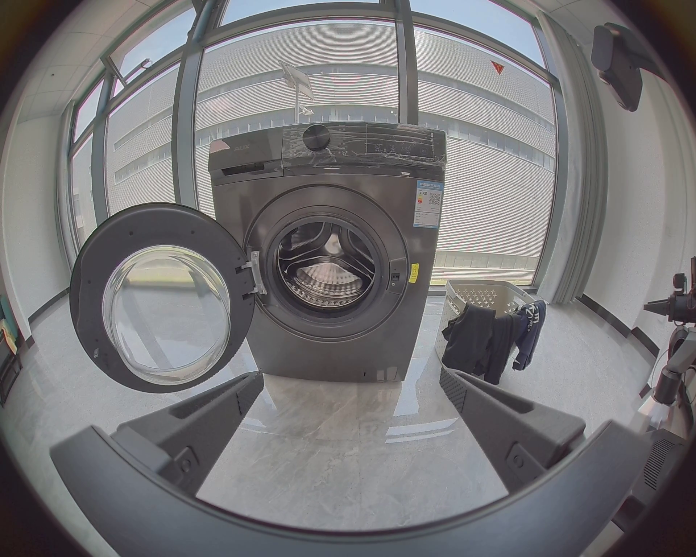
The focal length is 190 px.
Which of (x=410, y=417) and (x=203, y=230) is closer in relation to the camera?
(x=203, y=230)

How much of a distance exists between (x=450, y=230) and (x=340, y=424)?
131.4cm

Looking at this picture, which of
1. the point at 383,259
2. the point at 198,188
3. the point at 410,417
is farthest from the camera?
the point at 198,188

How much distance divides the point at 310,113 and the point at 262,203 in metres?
0.934

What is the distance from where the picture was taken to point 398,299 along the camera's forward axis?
51.7 cm

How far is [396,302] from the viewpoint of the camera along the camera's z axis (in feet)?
1.712

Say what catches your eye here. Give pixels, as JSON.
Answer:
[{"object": "machine", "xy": [341, 255]}]

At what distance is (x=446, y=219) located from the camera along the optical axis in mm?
1188

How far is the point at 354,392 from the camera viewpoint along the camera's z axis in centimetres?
65.2

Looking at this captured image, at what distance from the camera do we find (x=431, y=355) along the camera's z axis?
31.99 inches

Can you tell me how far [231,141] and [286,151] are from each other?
0.156m

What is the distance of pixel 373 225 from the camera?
1.436ft

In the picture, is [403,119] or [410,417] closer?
[410,417]

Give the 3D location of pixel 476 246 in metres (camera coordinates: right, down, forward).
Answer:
(0.987, -0.245, 1.265)

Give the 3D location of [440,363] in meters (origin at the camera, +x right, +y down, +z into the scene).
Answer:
(0.425, 0.388, 0.760)

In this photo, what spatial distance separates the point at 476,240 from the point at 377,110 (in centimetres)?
113.0

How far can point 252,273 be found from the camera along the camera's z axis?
483 millimetres

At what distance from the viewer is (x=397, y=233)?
441 mm
